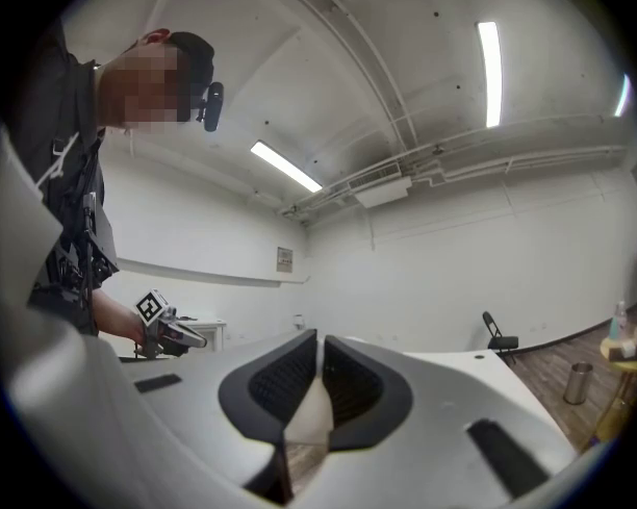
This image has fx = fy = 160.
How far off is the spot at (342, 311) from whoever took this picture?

Around 3.16 meters.

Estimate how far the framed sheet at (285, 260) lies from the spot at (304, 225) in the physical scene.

Roughly 1.23 meters.

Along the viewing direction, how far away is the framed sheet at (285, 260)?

It's roughly 3.63 meters from the lens.

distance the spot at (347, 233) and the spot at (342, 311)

I get 1.72 meters.

